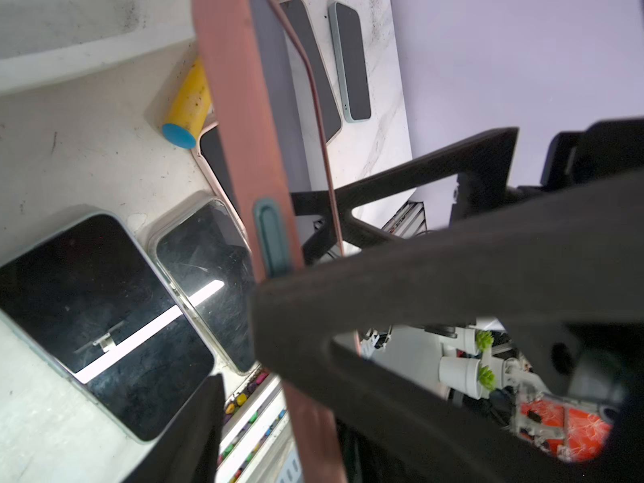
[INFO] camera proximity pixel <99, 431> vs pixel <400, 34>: pixel <99, 431>
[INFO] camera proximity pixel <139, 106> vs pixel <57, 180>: pixel <57, 180>
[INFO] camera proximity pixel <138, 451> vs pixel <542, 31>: pixel <138, 451>
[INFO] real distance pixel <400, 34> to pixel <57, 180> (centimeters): 65
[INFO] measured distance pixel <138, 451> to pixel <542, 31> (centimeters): 75
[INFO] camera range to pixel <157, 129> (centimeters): 20
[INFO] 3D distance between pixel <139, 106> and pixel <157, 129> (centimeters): 2
